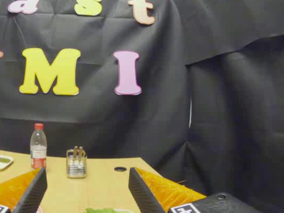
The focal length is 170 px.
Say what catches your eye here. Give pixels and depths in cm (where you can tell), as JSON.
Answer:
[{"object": "red cap", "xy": [39, 127], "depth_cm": 52.8}, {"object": "clear holder", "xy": [76, 163]}]

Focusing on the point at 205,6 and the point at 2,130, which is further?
the point at 205,6

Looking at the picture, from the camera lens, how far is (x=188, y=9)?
1.019 meters

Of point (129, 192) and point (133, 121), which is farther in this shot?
point (133, 121)

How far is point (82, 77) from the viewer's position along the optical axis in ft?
3.069

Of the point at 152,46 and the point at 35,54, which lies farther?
the point at 152,46

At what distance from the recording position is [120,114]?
102.0 centimetres

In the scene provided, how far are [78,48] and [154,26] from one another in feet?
1.858

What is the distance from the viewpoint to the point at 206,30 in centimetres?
91.5

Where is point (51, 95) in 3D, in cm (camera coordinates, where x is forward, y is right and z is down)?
(86.6, -50.8, -6.8)

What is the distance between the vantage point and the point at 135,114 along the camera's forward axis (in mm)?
1062

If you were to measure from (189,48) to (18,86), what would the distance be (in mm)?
1140

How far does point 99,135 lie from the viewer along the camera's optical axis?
0.973m

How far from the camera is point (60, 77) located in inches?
34.90

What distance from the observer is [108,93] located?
98.8cm

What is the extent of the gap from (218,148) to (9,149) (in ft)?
3.902

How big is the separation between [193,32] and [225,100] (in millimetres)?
563

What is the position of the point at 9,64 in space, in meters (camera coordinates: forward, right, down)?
(0.754, -0.773, -0.286)
